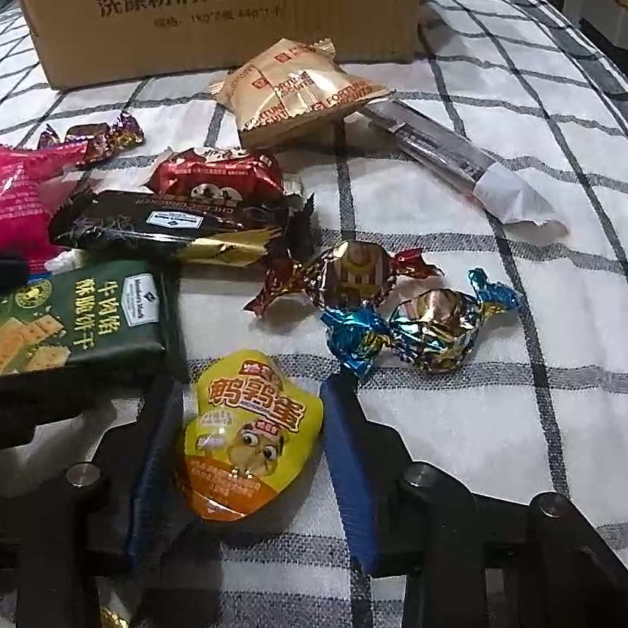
Would the lens need a shorter focus distance for the yellow quail-egg pouch at [252, 437] than for the red packet at [218, 177]? Answer: Yes
To set a block down between the green cracker packet at [71, 324] and the yellow quail-egg pouch at [252, 437] in the image, which side of the yellow quail-egg pouch at [252, 437] should it go on, left or right? Answer: Left
Suppose the picture is drawn on a screen starting at its top row. Which shows up first, the red packet at [218, 177] or the green cracker packet at [71, 324]? Answer: The red packet
Suppose the green cracker packet at [71, 324] is dragged straight away from the yellow quail-egg pouch at [252, 437]. Which way does it move in the camera's view, right or left? Answer: Left
Interpolating halfway from the red packet at [218, 177] toward the long silver stick at [448, 154], is the new point to the left or right of where you started? Answer: Right
Moving straight from the camera at a steady speed, which of the yellow quail-egg pouch at [252, 437] or the long silver stick at [448, 154] would be reached sooner? Answer: The yellow quail-egg pouch
